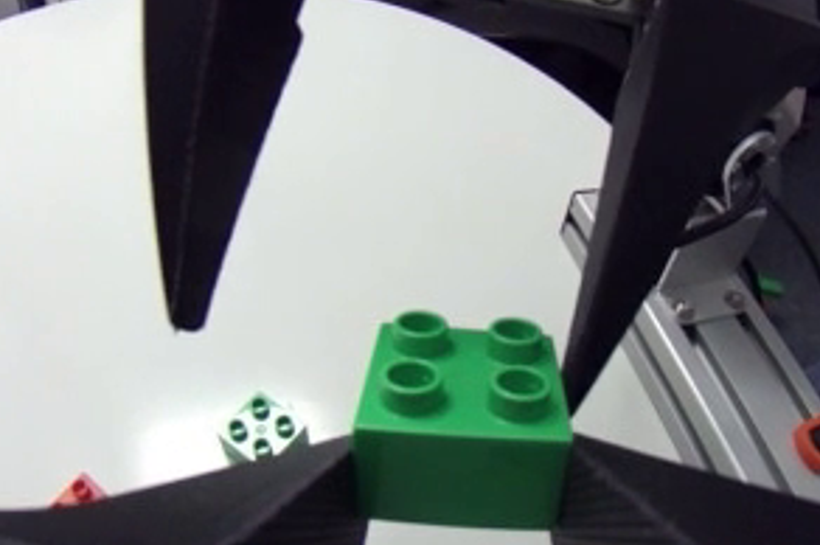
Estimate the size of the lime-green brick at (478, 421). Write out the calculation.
True span ≈ 3.2 cm
Edges: (357, 413), (567, 428)
Span in pixels = √((567 − 357)² + (428 − 413)²) = 211 px
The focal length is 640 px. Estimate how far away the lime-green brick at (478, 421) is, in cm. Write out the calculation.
Distance = focal length × true span / span in pixels = 640 × 3.2 / 211 = 9.7 cm
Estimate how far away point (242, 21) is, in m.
0.110
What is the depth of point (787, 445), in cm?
28.5
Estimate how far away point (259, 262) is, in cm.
38.3
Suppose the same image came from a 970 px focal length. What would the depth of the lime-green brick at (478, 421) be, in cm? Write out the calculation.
Distance = focal length × true span / span in pixels = 970 × 3.2 / 211 = 14.7 cm
